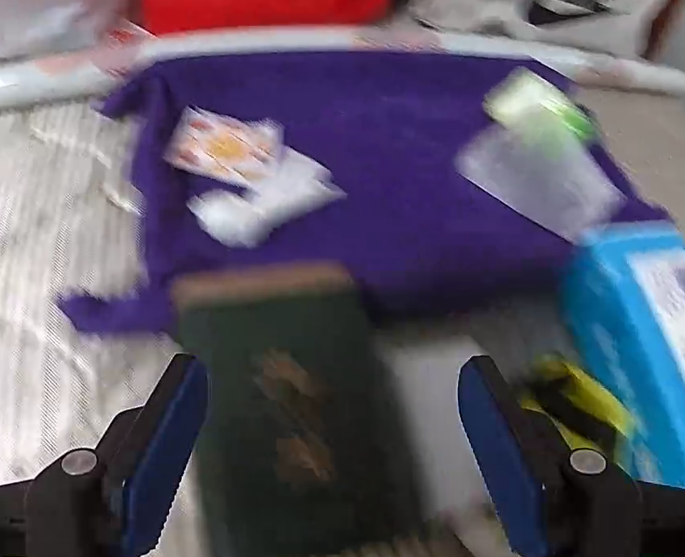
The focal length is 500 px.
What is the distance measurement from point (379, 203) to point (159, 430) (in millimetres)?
246

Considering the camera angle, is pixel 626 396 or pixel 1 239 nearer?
pixel 626 396

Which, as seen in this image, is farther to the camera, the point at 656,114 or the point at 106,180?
the point at 656,114

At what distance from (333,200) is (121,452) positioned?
24.3cm

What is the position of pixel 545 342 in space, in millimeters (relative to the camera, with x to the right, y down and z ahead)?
(123, 41, 282)

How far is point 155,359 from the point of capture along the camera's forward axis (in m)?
0.240

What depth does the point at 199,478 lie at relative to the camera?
159mm

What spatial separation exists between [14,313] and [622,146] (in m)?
0.517

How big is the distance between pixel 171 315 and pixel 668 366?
0.242 meters

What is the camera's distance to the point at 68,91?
1.030 ft

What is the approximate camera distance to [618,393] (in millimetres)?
243

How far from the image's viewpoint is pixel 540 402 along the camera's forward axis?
0.744 feet

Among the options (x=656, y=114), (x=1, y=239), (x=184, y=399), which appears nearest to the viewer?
(x=184, y=399)

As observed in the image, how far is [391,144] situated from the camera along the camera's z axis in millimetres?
345

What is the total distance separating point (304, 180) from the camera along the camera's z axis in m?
0.298

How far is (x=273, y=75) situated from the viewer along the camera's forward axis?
341 millimetres

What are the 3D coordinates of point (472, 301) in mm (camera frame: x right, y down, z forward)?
(73, 13, 274)

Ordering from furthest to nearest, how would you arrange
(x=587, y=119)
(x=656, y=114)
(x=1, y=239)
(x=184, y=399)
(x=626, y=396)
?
(x=656, y=114) > (x=587, y=119) > (x=1, y=239) > (x=626, y=396) > (x=184, y=399)

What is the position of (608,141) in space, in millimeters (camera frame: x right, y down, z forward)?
(258, -127, 416)

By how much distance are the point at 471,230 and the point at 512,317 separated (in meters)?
0.061

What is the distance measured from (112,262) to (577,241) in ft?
0.918

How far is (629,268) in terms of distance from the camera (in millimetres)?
245

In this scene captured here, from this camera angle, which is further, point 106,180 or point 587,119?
point 587,119
